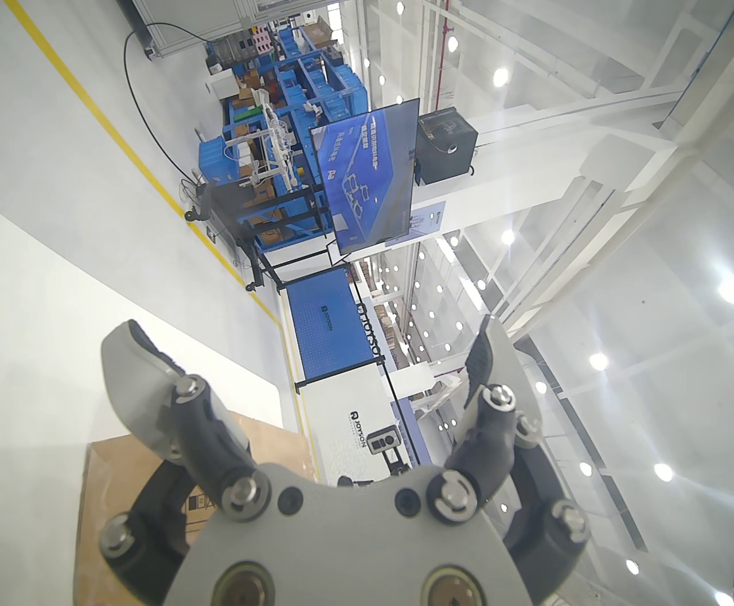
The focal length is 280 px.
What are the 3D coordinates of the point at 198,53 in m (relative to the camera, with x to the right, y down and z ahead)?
(-2.076, -3.470, 3.474)

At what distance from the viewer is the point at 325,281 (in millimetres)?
4114

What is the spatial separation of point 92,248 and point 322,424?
8.913 ft

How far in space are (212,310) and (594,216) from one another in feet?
17.42

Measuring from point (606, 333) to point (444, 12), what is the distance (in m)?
5.86

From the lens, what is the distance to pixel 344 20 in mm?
5360

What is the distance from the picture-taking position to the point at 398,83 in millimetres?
5264

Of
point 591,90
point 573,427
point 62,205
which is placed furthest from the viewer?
point 573,427

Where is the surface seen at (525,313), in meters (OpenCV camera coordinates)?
(3.605, 0.105, 5.559)

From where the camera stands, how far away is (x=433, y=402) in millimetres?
6398

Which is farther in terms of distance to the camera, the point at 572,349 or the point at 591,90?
the point at 572,349

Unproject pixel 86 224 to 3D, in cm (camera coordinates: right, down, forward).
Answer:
(-114.4, -36.0, 111.5)

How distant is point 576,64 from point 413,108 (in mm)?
3521

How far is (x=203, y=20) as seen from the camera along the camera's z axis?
6.393ft

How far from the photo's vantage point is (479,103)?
430.7cm

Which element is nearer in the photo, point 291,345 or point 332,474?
point 332,474

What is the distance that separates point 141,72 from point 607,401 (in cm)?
760.5

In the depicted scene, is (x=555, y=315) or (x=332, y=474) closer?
(x=332, y=474)

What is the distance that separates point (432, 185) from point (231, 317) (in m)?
2.87

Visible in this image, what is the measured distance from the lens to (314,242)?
3558 millimetres

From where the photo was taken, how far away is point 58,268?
0.29 metres

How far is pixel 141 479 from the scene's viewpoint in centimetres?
24.7

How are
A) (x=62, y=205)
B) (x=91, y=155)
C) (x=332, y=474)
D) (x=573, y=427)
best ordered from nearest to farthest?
(x=62, y=205), (x=91, y=155), (x=332, y=474), (x=573, y=427)
